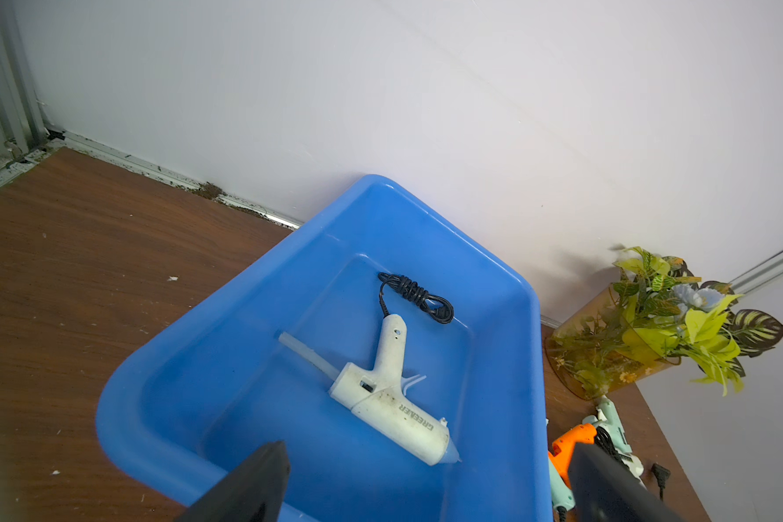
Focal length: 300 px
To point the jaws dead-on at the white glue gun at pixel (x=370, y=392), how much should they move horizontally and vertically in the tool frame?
left 54 mm; down 152 mm

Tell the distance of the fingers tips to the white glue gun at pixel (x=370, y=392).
about 232 mm

